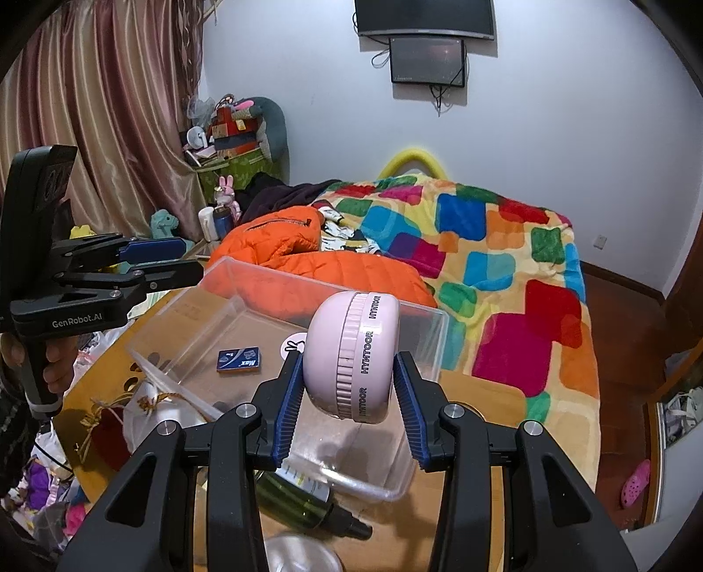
quick q: the wooden tabletop near (475, 392) farther from cam than the dark green bottle near (303, 497)? -> yes
How much is the distance from the wooden tabletop near (475, 392) to pixel (156, 329)? (Unit: m) -> 0.325 m
Please compare pixel (235, 313) and pixel (390, 227) and say which is nearer to the camera. -> pixel (235, 313)
is pixel (174, 159) closer than 0.8 m to the camera -> no
From the camera, how far is pixel (121, 356)? (Unit: m) -> 0.269 m
Distance from camera to pixel (156, 329): does it exceed 0.4 m? -> no
Can you tell me which is farther away, pixel (519, 110) or pixel (232, 80)? -> pixel (232, 80)
What's the spatial distance between the dark green bottle near (303, 497) and pixel (232, 80)? (Unit: m) -> 2.294 m
